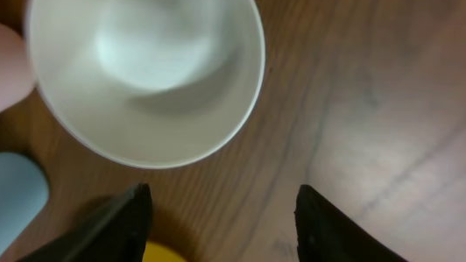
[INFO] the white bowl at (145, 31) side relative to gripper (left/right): left
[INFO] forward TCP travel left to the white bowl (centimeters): 10.8
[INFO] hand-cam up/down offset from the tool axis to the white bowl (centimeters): 3.8 up
